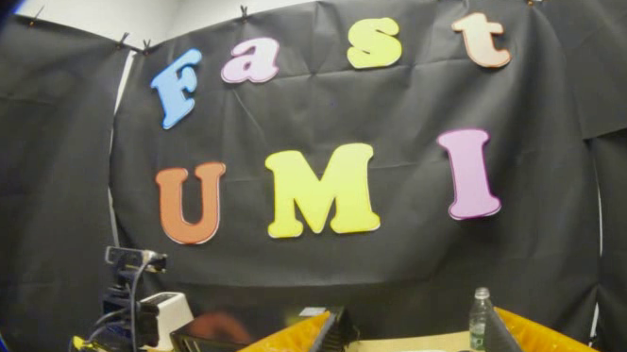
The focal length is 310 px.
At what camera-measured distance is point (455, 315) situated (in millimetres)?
743

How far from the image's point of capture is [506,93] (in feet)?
2.699

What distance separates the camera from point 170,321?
0.817 m

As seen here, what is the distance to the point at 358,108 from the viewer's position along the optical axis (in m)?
0.974

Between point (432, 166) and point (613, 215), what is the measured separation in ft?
2.026

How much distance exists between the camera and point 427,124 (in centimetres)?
89.6

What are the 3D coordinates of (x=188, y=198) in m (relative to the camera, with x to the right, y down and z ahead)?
(-0.466, 0.082, 1.039)

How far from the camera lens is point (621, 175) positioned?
1.711 feet

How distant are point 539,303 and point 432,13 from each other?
1283 millimetres

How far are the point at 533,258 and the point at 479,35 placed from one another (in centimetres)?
94.3

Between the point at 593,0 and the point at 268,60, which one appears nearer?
the point at 593,0

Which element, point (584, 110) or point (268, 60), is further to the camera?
point (268, 60)

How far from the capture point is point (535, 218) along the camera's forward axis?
0.734 metres

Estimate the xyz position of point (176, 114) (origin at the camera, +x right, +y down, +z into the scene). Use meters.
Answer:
(-0.575, -0.280, 1.117)

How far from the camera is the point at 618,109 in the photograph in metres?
0.512

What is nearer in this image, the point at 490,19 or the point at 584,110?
the point at 584,110

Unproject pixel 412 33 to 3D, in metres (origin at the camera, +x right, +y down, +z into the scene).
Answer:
(0.329, -0.623, 0.986)

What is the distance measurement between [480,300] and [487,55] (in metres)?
0.938

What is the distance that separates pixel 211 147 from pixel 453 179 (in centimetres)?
84.4

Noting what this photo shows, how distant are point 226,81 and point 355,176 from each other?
0.679 metres

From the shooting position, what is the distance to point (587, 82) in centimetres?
64.7
